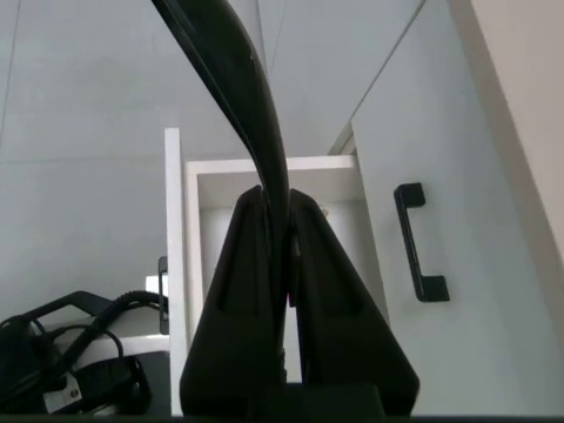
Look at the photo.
[request] Is point <190, 100> nearer the camera than point <42, 223> is?
[reply] no
[request] Depth to point <87, 86>, please. Use a full sentence.
[reply] Point <87, 86> appears at a camera distance of 1003mm.
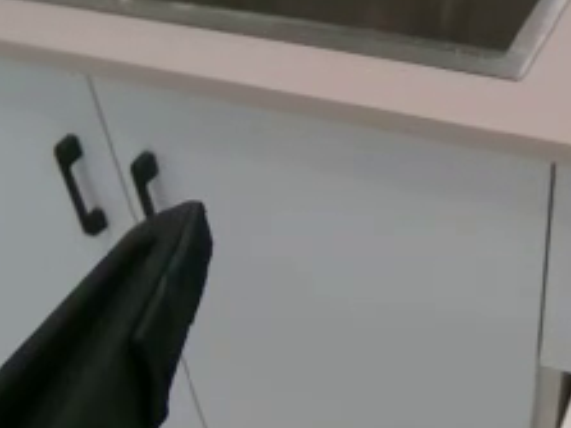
[request] Is point <113, 44> nearer the camera than point <413, 111> is?
[reply] no
[request] Depth to point <24, 90>, please. Use a full sentence.
[reply] Point <24, 90> appears at a camera distance of 764mm.
